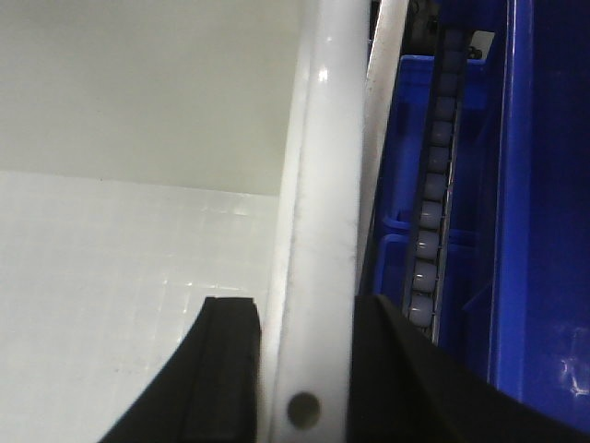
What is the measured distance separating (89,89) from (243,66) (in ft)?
0.285

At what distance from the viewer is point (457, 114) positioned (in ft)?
1.762

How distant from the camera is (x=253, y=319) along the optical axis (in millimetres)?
104

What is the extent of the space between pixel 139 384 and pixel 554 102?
48.2 cm

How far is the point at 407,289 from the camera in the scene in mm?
452

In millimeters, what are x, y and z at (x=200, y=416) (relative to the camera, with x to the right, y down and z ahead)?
(-16, 34, 74)

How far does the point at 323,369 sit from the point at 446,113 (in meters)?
0.509

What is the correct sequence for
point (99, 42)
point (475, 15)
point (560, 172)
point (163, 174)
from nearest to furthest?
point (99, 42), point (163, 174), point (560, 172), point (475, 15)

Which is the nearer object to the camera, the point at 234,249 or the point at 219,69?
the point at 219,69

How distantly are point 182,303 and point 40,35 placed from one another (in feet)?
0.588

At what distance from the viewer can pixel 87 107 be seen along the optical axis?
258 millimetres

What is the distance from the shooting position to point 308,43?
0.436 feet

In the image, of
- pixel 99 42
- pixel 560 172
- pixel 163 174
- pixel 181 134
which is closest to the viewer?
pixel 99 42

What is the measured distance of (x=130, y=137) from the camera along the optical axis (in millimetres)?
280

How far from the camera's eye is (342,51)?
0.129 meters

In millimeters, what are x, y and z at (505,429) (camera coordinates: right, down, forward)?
(29, 31, 64)

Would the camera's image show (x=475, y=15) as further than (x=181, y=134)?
Yes

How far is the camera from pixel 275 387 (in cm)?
8.0

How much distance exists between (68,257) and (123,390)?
0.336 ft

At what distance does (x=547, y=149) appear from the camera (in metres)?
0.475

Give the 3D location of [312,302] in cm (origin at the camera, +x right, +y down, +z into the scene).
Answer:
(0.3, 1.9, 9.3)

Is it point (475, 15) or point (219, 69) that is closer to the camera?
point (219, 69)
